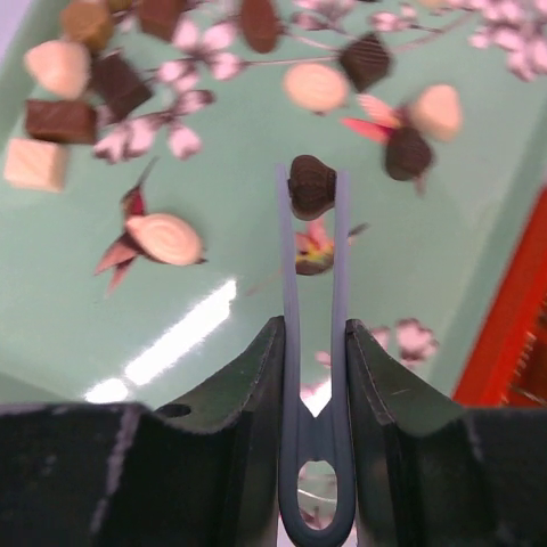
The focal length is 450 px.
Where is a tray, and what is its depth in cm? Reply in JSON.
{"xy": [37, 331], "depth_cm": 25.1}
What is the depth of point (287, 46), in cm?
26.8
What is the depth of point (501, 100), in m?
0.29
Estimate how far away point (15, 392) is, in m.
0.24
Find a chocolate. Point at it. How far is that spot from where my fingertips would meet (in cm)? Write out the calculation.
Where the fingertips would meet: pixel (315, 326), depth ~ 14.9 cm
Chocolate: pixel (364, 59), depth ~ 25.9 cm
Ahead = object depth - fingertip depth = 25.9 - 14.9 = 11.0 cm
Right of the fingertips ~ 2.7 cm
Down from the fingertips ~ -14.3 cm
Total distance = sqrt(ahead**2 + right**2 + down**2) = sqrt(11.0**2 + 2.7**2 + (-14.3)**2) = 18.2 cm
